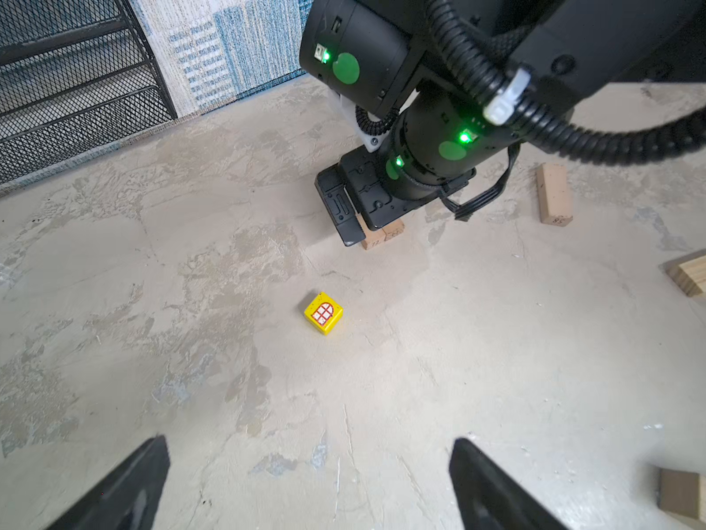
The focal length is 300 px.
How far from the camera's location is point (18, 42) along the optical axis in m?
0.284

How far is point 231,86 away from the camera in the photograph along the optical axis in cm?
45.8

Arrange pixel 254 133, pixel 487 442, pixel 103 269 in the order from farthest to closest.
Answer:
pixel 254 133 → pixel 103 269 → pixel 487 442

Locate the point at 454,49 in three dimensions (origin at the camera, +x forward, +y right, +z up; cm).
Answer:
(12.7, 4.0, 8.3)

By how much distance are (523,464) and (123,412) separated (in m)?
0.364

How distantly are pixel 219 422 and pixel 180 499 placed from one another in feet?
0.202

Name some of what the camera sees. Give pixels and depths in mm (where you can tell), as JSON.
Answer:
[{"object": "tower", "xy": [381, 232]}, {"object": "yellow cube", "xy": [324, 314], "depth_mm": 297}]

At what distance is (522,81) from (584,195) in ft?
1.141

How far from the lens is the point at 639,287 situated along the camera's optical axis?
1.152 feet

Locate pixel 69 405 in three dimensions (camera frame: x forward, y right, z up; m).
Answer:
(0.262, -0.283, -0.132)

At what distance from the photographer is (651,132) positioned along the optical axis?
11.5cm

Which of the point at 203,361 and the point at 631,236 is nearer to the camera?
the point at 203,361

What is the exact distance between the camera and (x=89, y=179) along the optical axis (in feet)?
1.234

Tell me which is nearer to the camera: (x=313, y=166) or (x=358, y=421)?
(x=358, y=421)

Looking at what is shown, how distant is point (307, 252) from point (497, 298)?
0.683 ft

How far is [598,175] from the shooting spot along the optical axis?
1.349ft

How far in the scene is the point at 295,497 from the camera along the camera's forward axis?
252 millimetres

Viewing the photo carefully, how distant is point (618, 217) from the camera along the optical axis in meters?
0.386
